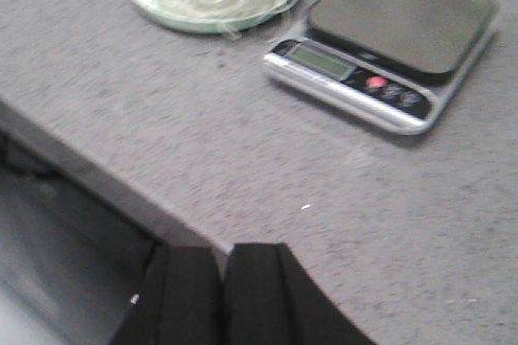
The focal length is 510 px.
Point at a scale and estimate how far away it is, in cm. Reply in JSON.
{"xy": [386, 46], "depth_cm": 43.0}
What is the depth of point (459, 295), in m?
0.321
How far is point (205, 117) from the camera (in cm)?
42.2
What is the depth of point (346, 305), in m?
0.315
